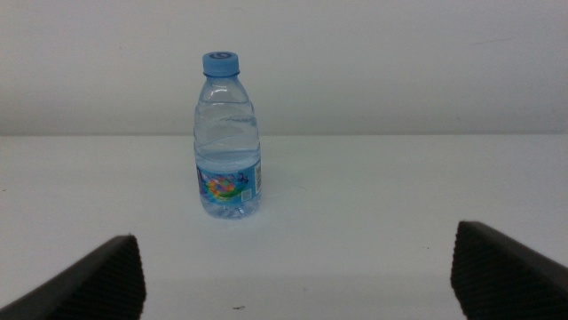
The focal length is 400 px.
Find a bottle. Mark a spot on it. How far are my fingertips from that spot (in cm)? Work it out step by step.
Where the fingertips would meet: pixel (302, 270), depth ≈ 11.9 cm
Bottle: pixel (225, 130), depth ≈ 36.2 cm
Ahead = object depth − fingertip depth = 36.2 − 11.9 = 24.3 cm
Right of the fingertips ≈ -5.4 cm
Down from the fingertips ≈ -6.1 cm
Distance = √(ahead² + right² + down²) = √(24.3² + (-5.4)² + (-6.1)²) = 25.6 cm
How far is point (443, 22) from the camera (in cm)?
56.6
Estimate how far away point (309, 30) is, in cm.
56.9
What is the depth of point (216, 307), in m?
0.326
